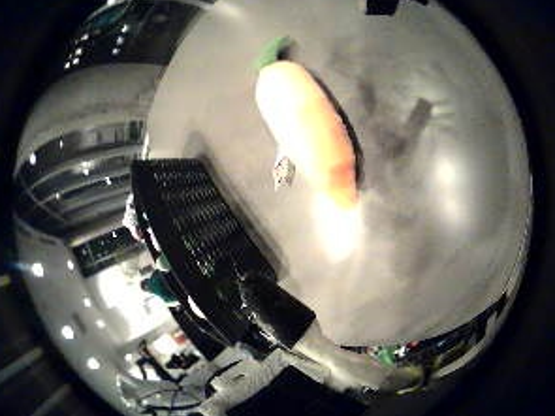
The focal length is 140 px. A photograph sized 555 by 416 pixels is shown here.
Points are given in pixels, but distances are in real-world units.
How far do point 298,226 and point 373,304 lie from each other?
169 mm

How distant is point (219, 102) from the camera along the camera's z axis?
0.20m

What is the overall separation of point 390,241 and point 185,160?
358 millimetres

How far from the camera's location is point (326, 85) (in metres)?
0.12

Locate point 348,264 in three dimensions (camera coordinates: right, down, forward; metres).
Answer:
(0.095, 0.075, 0.171)

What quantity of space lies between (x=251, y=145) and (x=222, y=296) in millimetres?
215

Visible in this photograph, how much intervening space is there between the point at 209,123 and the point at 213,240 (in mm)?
215

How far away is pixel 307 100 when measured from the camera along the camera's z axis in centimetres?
9.1

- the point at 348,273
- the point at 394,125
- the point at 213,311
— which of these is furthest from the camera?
the point at 348,273

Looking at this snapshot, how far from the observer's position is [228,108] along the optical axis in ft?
0.64

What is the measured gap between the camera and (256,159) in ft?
0.65

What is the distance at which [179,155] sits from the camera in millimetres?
323

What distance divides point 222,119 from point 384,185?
0.26 m

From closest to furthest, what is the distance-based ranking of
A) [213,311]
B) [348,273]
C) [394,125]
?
[394,125], [213,311], [348,273]

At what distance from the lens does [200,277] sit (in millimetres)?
157

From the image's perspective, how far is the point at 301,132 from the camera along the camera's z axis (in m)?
0.10

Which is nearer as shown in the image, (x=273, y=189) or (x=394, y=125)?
(x=394, y=125)

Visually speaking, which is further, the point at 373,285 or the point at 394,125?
the point at 373,285

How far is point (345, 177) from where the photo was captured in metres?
0.10

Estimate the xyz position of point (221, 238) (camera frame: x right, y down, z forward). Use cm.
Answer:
(-8.9, 4.9, 21.4)

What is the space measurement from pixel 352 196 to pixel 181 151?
1.315 feet

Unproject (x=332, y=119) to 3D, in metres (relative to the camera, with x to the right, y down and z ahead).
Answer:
(0.043, -0.069, 0.095)

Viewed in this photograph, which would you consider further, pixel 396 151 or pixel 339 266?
pixel 339 266
